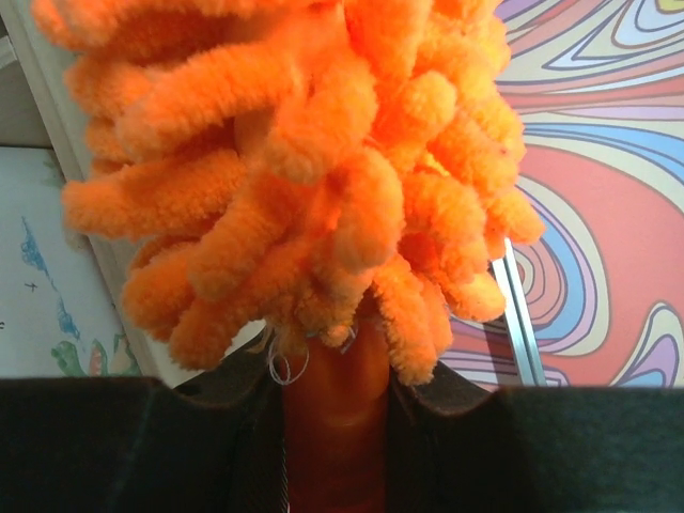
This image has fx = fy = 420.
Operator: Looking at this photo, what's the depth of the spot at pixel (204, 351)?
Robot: About 0.074 m
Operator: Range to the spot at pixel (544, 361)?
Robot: About 0.602 m
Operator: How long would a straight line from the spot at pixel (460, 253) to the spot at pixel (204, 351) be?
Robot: About 0.048 m
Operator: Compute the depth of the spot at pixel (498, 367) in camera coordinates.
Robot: About 0.619 m
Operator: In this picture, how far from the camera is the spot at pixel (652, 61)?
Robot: About 0.512 m
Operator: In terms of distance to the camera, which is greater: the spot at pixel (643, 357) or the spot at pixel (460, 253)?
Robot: The spot at pixel (643, 357)
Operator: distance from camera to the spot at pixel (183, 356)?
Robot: About 0.074 m
